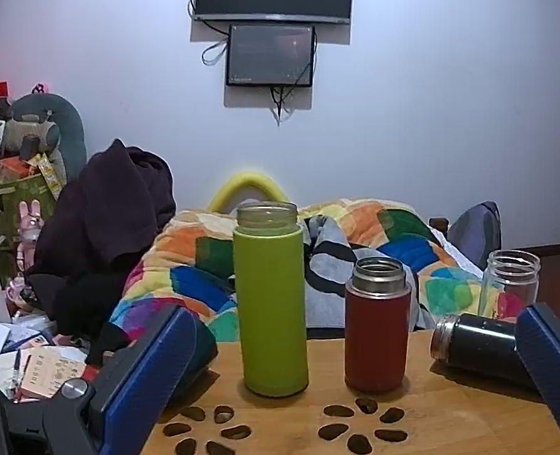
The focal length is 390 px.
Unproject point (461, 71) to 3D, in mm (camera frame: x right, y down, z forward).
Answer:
(928, -819, 1740)

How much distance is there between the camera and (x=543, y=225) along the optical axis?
2.037 meters

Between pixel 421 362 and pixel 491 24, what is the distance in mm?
2028

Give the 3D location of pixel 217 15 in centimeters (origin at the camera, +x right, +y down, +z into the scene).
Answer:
(-33.0, -96.1, 158.2)

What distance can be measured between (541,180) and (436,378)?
2171 millimetres

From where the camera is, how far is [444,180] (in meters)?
1.923

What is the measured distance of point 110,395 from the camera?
79 millimetres

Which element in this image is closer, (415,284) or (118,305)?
(415,284)

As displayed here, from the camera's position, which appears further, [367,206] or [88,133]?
[88,133]

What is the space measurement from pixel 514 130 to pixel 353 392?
2066 mm

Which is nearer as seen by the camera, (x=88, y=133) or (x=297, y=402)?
(x=297, y=402)

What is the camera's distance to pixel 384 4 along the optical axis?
1629 mm

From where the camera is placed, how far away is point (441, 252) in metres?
0.930

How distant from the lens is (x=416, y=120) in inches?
71.65

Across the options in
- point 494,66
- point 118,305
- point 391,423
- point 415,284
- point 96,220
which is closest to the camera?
point 391,423

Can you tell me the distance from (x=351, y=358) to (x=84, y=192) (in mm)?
876

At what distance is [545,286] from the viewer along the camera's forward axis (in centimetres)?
181.4

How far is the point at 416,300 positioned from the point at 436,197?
4.863ft

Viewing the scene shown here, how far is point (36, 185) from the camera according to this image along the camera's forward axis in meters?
1.469

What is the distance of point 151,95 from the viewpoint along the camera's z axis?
1.744 m

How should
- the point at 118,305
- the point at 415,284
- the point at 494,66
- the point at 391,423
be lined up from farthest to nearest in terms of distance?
the point at 494,66 > the point at 118,305 > the point at 415,284 > the point at 391,423

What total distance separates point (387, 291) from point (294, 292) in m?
0.082

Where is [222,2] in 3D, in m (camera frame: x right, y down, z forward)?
(-0.311, -1.020, 1.563)
